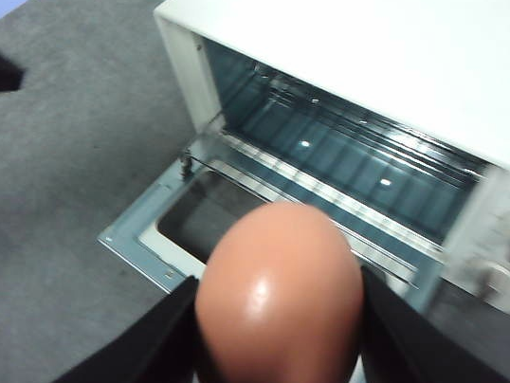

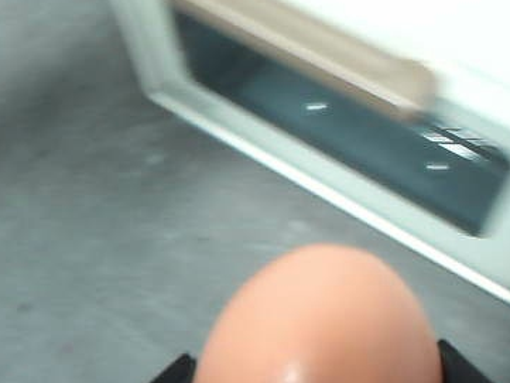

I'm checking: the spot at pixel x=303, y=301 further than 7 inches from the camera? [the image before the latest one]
No.
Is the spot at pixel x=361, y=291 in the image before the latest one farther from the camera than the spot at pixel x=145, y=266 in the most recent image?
No.
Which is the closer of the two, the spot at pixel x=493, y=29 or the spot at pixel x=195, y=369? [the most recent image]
The spot at pixel x=195, y=369.
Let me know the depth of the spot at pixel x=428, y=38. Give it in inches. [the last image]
10.4 inches.
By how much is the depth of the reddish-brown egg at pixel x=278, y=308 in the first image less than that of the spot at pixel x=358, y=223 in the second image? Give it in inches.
14.0 inches.
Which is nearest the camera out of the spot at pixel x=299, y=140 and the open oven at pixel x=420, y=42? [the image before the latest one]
The open oven at pixel x=420, y=42.
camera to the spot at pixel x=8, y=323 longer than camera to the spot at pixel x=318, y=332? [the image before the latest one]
Yes.
